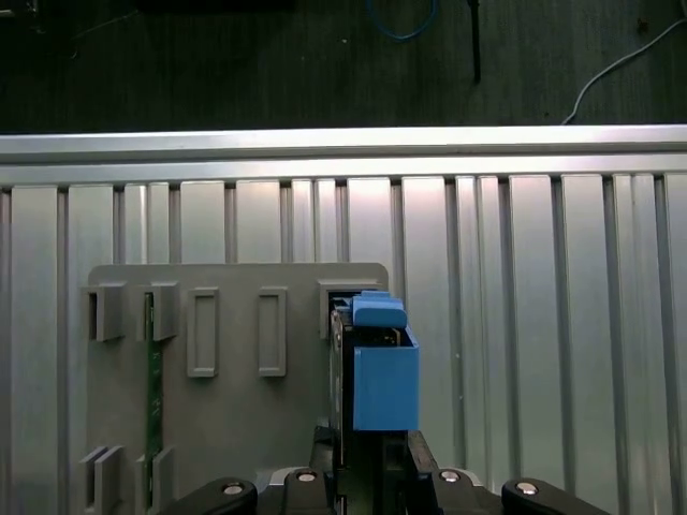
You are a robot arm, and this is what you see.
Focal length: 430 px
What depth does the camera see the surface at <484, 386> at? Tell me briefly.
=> Approximately 12.0 inches.
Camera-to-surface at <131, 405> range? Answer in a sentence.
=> The camera is 11.3 inches from the surface at <131, 405>.
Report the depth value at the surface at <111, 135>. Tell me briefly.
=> 11.8 inches from the camera.
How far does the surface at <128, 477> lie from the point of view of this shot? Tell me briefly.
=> 11.2 inches from the camera.
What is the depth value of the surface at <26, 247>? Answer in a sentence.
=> The camera is 11.6 inches from the surface at <26, 247>.
